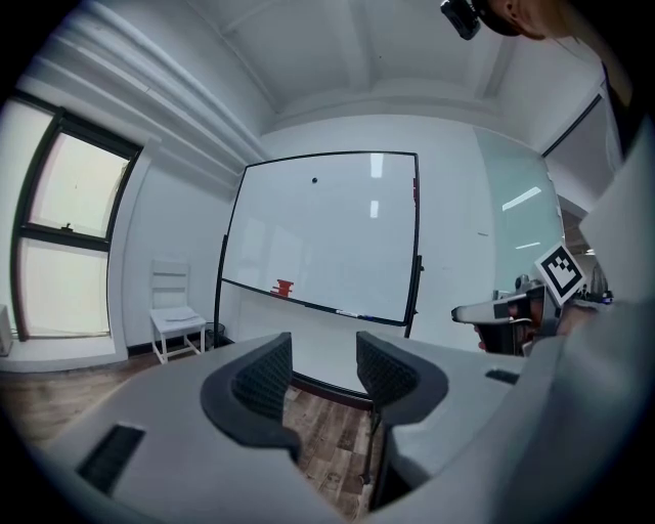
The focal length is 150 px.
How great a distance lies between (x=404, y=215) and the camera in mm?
704

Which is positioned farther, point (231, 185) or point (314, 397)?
point (231, 185)

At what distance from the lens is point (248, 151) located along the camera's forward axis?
1.256 meters

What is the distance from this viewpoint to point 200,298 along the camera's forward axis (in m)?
1.330

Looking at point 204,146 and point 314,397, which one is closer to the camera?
point 314,397

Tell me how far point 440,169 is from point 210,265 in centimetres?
231.9

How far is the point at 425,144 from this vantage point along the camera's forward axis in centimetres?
100.0

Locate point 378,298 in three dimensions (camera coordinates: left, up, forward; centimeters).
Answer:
(-24.0, -18.5, 69.7)

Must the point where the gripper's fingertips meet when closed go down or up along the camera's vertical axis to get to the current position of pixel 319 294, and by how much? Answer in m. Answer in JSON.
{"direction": "down", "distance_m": 0.127}

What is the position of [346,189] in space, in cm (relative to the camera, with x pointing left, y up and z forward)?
(-10.6, 38.0, 80.6)

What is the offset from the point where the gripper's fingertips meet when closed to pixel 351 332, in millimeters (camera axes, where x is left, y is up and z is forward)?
(-162, -455, 902)

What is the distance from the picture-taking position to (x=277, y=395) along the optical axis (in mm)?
66

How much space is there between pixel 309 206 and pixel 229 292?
1216 mm

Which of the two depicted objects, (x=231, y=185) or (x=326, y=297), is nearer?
(x=326, y=297)

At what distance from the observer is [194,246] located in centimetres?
125.6

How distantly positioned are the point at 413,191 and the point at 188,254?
186.1 centimetres

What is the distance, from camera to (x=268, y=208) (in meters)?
0.944

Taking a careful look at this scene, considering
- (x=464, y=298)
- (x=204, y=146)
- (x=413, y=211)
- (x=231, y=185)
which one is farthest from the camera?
(x=231, y=185)

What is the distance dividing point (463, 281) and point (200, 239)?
225.2 cm

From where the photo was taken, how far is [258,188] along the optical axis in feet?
3.275

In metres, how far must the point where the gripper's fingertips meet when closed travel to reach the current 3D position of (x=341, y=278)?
0.653

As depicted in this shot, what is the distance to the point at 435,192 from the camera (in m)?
0.951

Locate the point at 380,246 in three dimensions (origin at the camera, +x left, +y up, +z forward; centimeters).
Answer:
(-25.6, 6.2, 72.2)

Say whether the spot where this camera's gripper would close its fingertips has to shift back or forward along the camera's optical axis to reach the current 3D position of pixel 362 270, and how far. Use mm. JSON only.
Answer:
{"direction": "forward", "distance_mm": 622}

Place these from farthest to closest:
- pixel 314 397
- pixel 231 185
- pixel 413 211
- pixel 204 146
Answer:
pixel 231 185 → pixel 204 146 → pixel 314 397 → pixel 413 211

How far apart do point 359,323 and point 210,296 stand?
5.153 feet

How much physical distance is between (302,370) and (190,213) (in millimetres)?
1734
